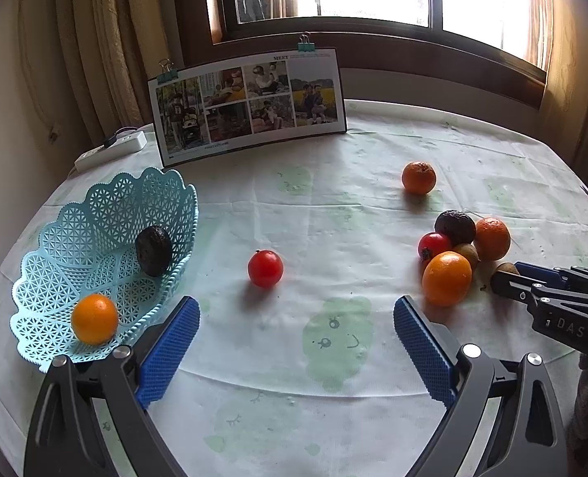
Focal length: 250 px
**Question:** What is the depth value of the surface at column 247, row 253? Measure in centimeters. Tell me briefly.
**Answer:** 21.2cm or so.

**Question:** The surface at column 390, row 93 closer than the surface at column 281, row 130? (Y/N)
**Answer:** N

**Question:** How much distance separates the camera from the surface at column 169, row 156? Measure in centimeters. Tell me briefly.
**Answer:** 33.3cm from the camera.

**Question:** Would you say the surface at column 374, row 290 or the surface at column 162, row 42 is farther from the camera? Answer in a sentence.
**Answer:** The farther one is the surface at column 162, row 42.

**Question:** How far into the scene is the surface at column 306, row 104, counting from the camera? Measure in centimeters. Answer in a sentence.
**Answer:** The depth is 34.1cm.

